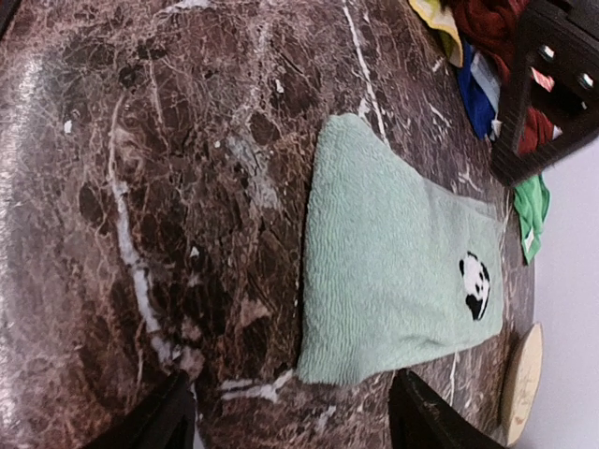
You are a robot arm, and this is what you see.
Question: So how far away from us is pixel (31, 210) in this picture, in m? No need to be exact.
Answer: 0.09m

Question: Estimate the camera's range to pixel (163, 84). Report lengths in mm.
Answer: 121mm

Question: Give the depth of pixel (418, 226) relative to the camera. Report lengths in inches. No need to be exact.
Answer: 7in

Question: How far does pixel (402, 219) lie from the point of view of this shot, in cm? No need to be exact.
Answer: 18cm

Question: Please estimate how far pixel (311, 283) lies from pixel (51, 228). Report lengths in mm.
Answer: 106mm

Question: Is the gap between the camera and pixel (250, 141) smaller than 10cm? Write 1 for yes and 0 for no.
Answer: 0

